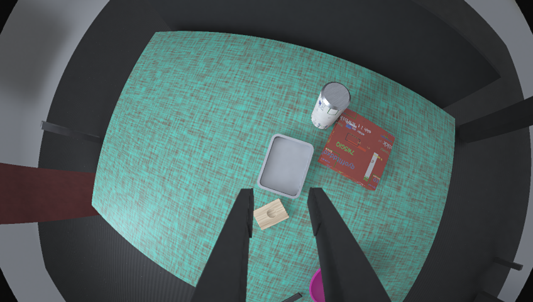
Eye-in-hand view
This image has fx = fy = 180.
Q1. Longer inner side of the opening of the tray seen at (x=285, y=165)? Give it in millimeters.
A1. 113 millimeters.

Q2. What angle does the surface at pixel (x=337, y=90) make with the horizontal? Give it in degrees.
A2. 0 deg.

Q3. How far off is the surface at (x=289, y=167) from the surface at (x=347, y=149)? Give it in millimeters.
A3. 134 millimeters.

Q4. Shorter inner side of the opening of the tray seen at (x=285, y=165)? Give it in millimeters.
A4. 84 millimeters.

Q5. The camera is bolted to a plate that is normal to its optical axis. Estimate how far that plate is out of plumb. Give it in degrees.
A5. 80 deg.

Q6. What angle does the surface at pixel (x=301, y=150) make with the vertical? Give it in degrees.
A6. 90 deg.

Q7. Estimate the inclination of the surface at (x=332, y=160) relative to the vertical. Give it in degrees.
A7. 90 deg.

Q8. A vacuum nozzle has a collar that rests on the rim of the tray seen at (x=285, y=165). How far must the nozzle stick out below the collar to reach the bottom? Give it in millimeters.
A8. 15 millimeters.

